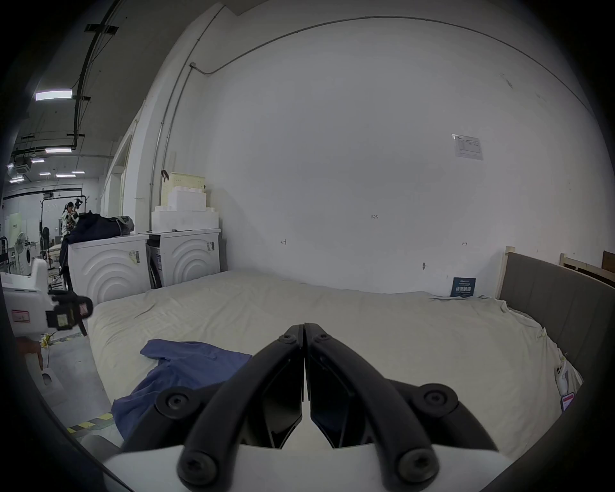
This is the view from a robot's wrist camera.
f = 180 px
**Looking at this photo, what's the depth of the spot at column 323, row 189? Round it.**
117 centimeters

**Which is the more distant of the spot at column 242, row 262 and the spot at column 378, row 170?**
the spot at column 242, row 262

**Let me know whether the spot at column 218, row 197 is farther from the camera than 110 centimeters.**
yes

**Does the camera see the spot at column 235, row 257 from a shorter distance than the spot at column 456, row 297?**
no

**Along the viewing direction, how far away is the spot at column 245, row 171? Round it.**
142 centimeters

